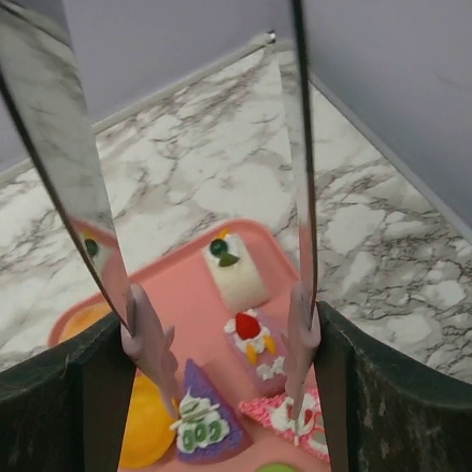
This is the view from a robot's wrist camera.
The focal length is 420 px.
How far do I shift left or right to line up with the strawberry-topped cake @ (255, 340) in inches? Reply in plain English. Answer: Something like 0.5 inches to the right.
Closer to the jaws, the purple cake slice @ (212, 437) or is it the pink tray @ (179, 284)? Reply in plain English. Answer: The purple cake slice is closer.
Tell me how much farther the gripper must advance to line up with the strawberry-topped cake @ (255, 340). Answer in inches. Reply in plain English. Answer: 2.4 inches from the fingertips.
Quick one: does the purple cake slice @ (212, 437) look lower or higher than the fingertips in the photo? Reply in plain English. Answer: The purple cake slice @ (212, 437) is lower in the photo.
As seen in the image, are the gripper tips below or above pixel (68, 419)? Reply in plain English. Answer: The gripper tips appear above pixel (68, 419) in the image.
